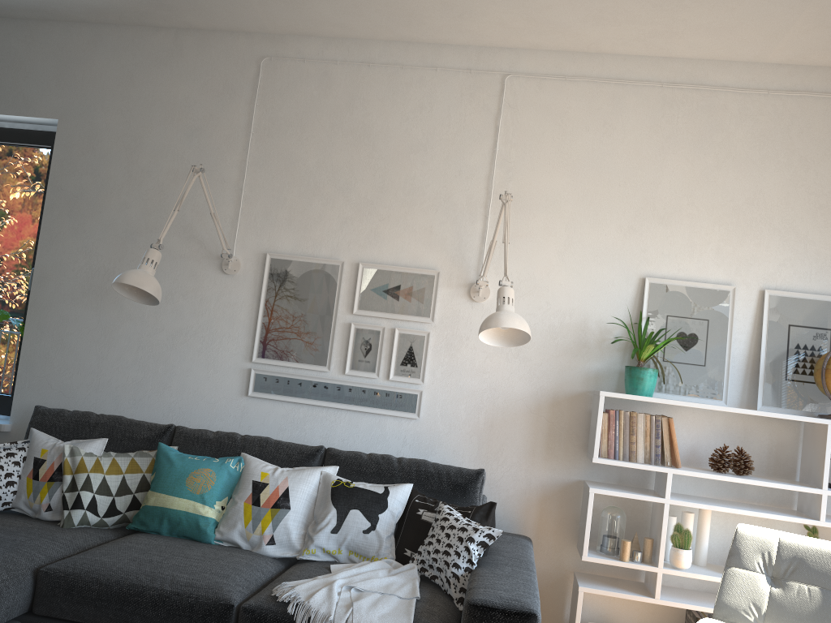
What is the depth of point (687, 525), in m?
3.027
